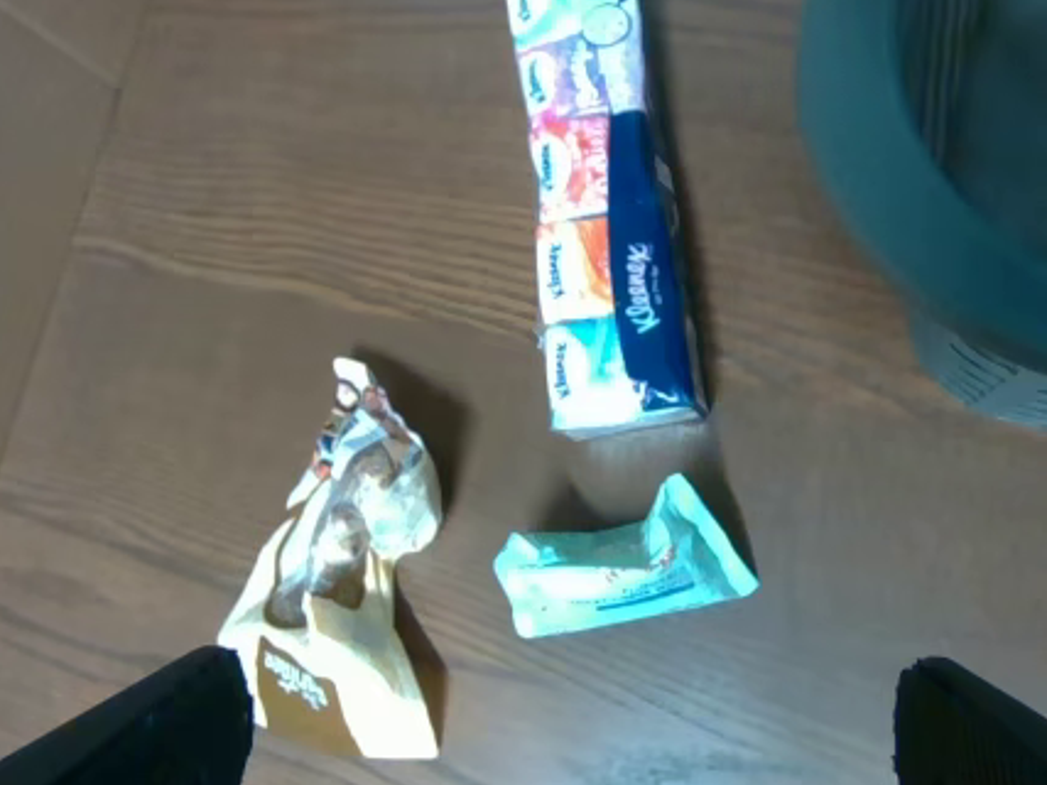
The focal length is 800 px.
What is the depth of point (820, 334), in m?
0.422
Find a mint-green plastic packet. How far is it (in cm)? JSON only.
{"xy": [646, 570], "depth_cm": 37.6}
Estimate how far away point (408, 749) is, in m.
0.435
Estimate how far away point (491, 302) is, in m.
0.480
